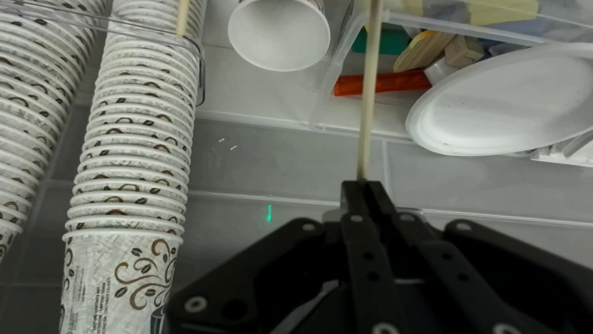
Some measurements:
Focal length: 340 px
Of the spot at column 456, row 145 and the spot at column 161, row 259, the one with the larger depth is the spot at column 456, row 145.
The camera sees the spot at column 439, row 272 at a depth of 0.09 m.
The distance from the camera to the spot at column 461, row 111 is 0.40 m.
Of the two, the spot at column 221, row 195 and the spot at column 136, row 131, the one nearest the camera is the spot at column 136, row 131.
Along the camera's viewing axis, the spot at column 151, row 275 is 0.25 m out.
